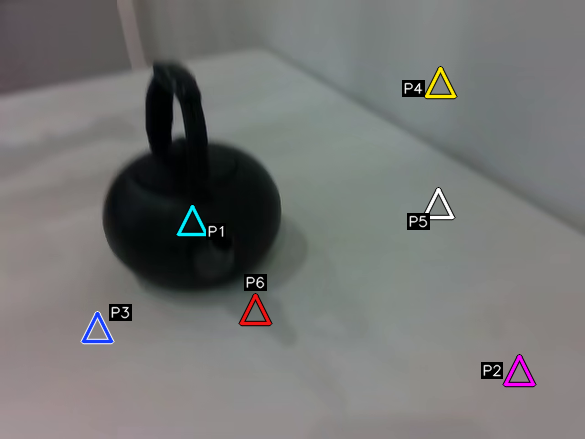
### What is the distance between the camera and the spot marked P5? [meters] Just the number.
0.484

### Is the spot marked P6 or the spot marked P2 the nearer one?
spot marked P2

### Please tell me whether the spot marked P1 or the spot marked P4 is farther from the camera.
spot marked P4

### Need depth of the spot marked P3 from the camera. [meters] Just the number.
0.387

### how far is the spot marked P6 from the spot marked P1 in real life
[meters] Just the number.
0.082

